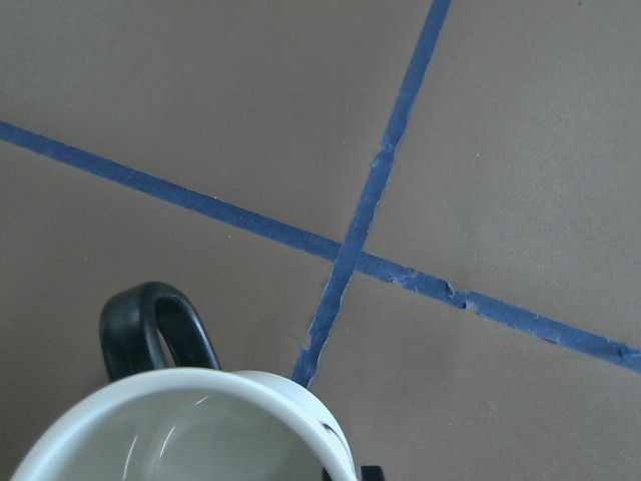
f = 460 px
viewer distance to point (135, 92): 255 mm
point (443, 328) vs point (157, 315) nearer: point (157, 315)
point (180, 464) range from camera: 164 mm
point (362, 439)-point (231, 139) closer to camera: point (362, 439)
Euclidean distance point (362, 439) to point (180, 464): 76 mm
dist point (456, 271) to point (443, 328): 28 mm
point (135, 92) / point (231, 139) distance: 63 mm
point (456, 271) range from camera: 219 mm
